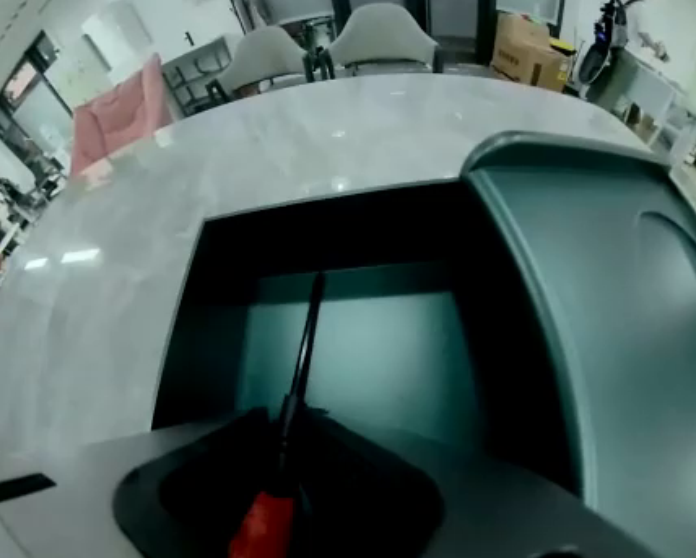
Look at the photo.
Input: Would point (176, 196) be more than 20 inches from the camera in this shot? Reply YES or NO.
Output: NO
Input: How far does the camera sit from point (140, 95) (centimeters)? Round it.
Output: I'd estimate 74 centimeters.
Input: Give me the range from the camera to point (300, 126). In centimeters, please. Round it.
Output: The depth is 26 centimeters.
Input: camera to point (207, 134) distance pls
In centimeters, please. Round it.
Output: It's 29 centimeters away.
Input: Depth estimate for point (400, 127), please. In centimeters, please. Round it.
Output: It's 23 centimeters away.
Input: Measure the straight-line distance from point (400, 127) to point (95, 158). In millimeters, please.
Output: I'd say 1586 millimeters.
